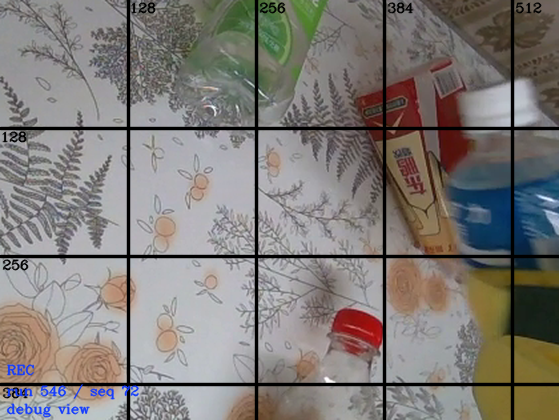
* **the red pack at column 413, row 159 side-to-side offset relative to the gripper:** right 146 mm
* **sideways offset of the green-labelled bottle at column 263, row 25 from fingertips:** right 29 mm
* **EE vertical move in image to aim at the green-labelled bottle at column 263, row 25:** up
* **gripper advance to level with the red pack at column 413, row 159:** 268 mm
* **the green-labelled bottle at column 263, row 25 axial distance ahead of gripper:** 219 mm
